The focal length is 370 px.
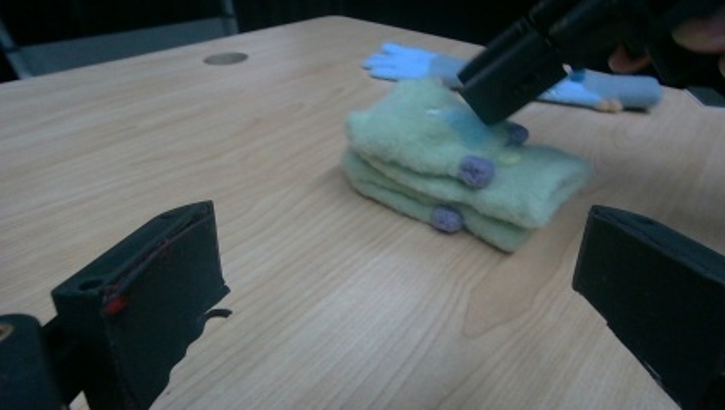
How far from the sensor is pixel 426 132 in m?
0.182

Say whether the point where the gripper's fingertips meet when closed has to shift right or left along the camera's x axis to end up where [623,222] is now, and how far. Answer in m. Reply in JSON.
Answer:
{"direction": "right", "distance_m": 0.046}

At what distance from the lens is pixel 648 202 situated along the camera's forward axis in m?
0.213

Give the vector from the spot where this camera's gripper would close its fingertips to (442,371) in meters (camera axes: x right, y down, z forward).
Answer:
(0.019, 0.052, 0.019)

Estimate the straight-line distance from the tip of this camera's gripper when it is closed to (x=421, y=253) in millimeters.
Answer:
70

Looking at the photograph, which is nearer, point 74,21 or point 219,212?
point 219,212

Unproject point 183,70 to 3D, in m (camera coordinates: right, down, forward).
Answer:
(-0.191, -0.144, 0.394)

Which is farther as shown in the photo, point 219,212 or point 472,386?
point 219,212

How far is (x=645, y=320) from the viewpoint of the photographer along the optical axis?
0.238 ft

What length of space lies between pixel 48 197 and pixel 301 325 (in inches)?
7.04

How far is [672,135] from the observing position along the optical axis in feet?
0.917

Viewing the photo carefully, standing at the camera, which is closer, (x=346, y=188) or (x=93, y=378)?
(x=93, y=378)

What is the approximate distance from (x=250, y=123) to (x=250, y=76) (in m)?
0.115

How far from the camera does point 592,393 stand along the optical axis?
0.415 ft

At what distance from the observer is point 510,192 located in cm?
16.9

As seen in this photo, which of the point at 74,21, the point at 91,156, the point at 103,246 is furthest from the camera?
the point at 74,21

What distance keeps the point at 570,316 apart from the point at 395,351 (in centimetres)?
7.4

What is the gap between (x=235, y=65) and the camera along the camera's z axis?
0.404 meters

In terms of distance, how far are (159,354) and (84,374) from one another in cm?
1.2

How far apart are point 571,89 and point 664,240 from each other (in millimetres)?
302

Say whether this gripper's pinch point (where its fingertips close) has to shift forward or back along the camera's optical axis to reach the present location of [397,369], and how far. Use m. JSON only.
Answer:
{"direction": "forward", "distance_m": 0.019}

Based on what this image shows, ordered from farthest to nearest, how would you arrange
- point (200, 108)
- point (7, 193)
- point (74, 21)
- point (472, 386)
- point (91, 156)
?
point (74, 21)
point (200, 108)
point (91, 156)
point (7, 193)
point (472, 386)

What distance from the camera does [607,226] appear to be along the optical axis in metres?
0.080

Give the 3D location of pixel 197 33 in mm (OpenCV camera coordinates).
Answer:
(-669, -699, 1496)

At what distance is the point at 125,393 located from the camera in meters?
0.061

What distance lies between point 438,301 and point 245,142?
0.593 feet

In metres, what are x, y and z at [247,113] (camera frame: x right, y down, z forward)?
(-0.095, -0.076, 0.305)
